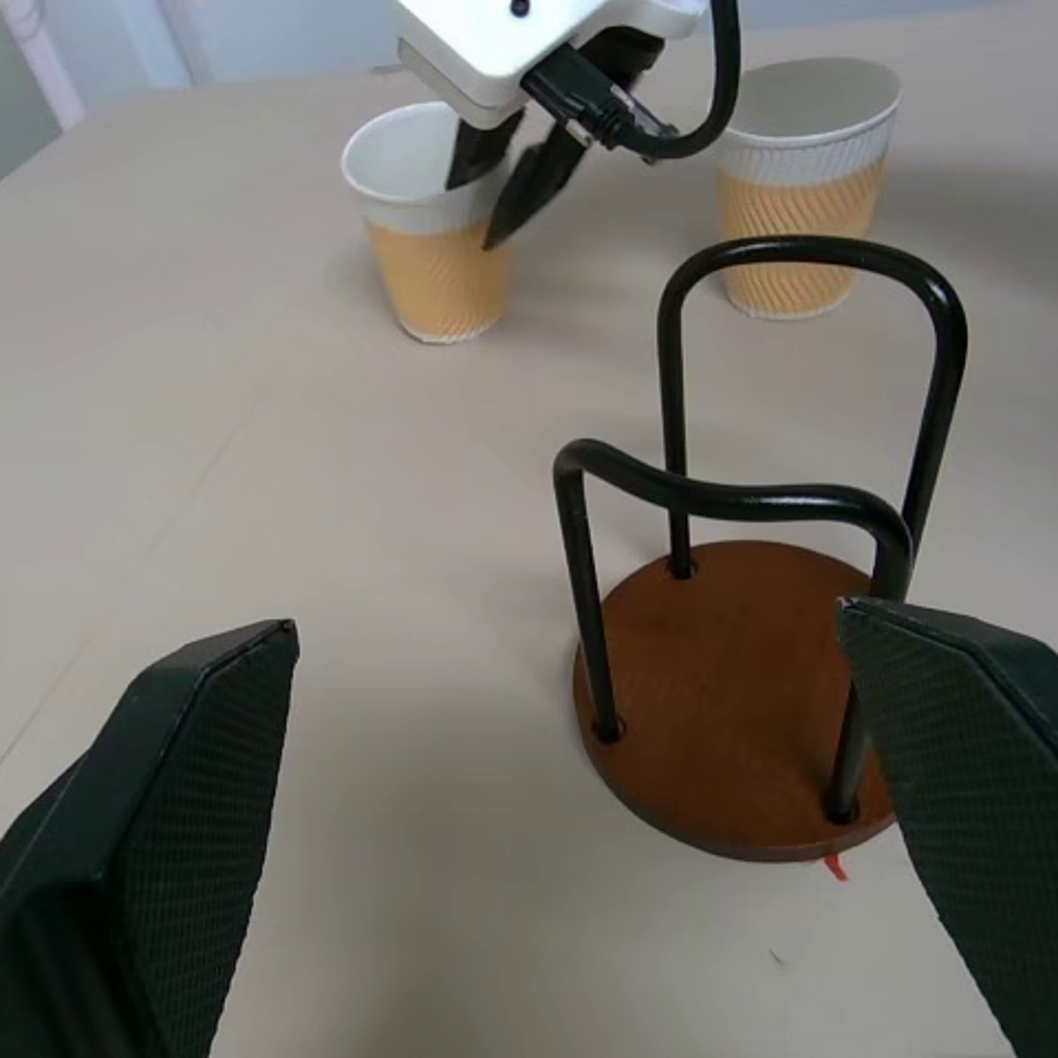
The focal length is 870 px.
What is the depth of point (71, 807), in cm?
6.5
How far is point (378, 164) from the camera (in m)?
0.385
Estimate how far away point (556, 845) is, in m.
0.228
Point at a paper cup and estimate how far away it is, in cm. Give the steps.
Location: (446, 281)
Edges: (400, 110), (484, 330)
Apparent size = √((484 − 400)² + (330 − 110)²) = 235 px
Physical size ≈ 10.6 cm
Distance = focal length × physical size / apparent size = 870 × 10.6 / 235 = 39.2 cm
